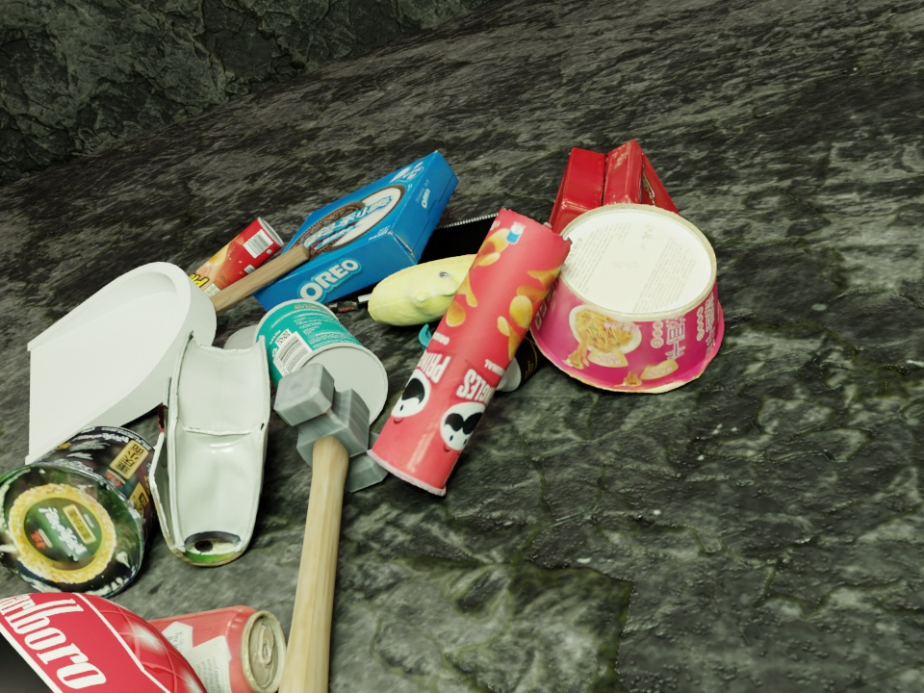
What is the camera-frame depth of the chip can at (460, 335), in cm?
72.8
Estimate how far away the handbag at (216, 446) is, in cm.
80.1
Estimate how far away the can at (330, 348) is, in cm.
89.5
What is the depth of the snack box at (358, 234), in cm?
112.7
